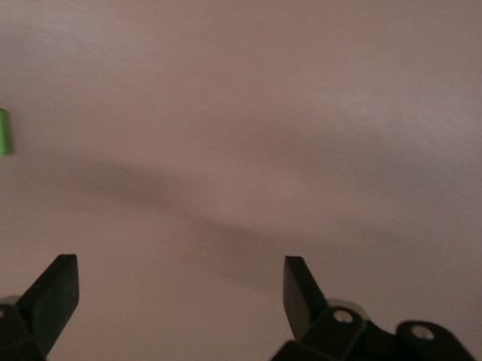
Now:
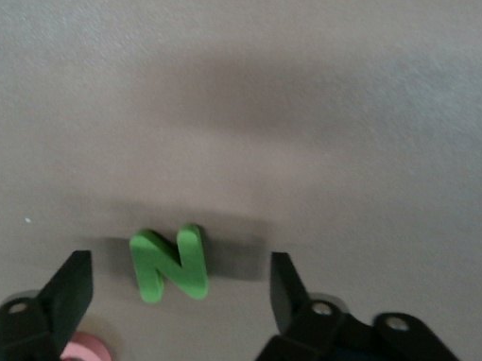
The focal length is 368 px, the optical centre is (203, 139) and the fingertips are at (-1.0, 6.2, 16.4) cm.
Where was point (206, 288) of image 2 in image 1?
[4, 148]
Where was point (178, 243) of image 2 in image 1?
out of view
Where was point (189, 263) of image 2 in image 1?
out of view
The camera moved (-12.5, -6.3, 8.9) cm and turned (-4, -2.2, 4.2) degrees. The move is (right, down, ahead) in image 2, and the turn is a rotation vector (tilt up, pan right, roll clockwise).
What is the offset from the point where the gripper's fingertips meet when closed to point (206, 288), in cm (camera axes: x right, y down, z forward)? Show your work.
Match in image 1: (4, 148)
Lens distortion: small
With the camera's turn undone = (4, 148) rotated by (4, 2.2, -4.2) degrees = (22, 136)
Disparity in x = 22 − 206 = -184 px
Pixels from centre = 22 − 203 = -181 px
Depth = (focal length × move right − pixels from centre × move ahead) / disparity = (368 × (-12.5) − (-181) × 8.9) / (-184) = (-4600 − (-1610.9)) / (-184) = -2989.1 / (-184) = 16.2 cm
Right of the camera = (x − centre x) × depth / focal length = (206 − 203) × 16.2 / 368 = 0.1 cm
Down from the camera = (y − centre y) × depth / focal length = (288 − 139) × 16.2 / 368 = 6.6 cm
Offset = (right, down, depth) − fingertips = (0.1, 6.6, 16.2) − (-1.0, 6.2, 16.4) = (1.1, 0.4, -0.2) cm
Between the fingers? yes
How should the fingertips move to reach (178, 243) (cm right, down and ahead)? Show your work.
Match in image 1: out of view, so can't triangulate
Depth ≈ 15.2 cm
Right of the camera = (x − centre x) × depth / focal length = (178 − 203) × 15.2 / 368 = -1.0 cm
Down from the camera = (y − centre y) × depth / focal length = (243 − 139) × 15.2 / 368 = 4.3 cm
Offset = (right, down, depth) − fingertips = (-1.0, 4.3, 15.2) − (-1.0, 6.2, 16.4) = (0.0, -1.9, -1.2) cm
Between the fingers? no
